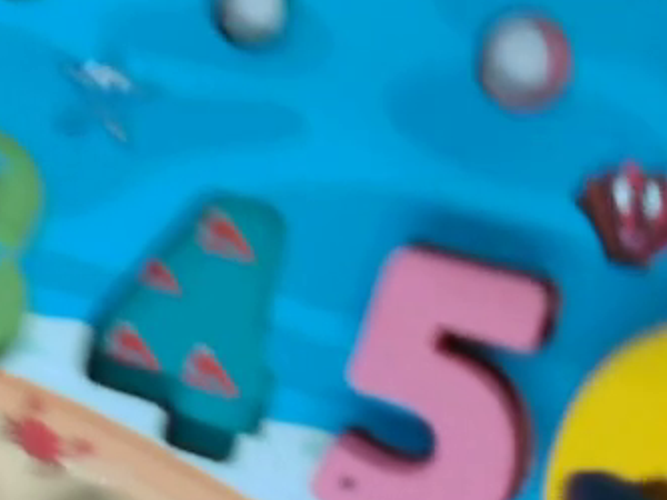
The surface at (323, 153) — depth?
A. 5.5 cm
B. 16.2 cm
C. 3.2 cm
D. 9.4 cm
B.
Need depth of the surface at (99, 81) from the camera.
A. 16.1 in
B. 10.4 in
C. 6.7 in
C.
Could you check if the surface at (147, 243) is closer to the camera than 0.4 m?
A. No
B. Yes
B.
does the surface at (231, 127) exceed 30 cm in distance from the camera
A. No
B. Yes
A.
